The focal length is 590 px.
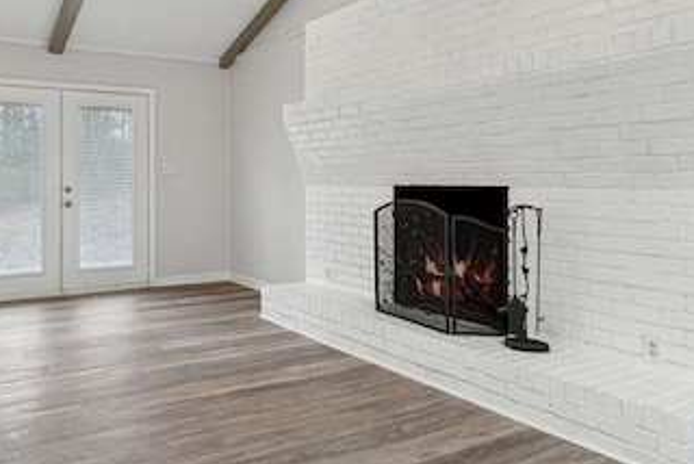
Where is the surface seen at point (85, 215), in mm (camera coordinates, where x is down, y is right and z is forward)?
(-168, -2757, 5824)

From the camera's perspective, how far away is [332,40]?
4929 mm

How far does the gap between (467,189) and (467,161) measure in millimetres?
180

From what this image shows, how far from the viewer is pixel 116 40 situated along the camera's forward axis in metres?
5.67

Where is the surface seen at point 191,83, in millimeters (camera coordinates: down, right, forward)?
(-1691, -1789, 6458)

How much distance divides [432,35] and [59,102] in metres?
3.75

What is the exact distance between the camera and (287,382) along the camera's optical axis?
11.5ft

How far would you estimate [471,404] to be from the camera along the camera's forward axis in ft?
11.0

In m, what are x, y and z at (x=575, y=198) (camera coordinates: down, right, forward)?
(-0.19, 1.19, 3.51)

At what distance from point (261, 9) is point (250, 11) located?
114mm

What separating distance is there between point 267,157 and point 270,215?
61cm

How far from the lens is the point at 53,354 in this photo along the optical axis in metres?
3.78

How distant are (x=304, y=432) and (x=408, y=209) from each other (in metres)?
1.86

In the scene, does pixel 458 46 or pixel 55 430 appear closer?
pixel 55 430

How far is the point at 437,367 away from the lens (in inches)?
142

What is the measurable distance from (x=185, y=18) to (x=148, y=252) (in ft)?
8.27

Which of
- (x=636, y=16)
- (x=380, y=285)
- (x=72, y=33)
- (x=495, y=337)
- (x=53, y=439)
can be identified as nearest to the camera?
(x=53, y=439)

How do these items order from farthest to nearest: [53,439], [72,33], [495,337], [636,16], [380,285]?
[72,33] > [380,285] > [495,337] > [636,16] > [53,439]

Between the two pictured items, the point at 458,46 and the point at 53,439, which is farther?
the point at 458,46

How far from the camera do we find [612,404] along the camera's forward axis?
9.31ft

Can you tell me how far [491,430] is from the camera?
9.97ft

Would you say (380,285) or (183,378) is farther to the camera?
(380,285)

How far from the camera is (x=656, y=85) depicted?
296cm
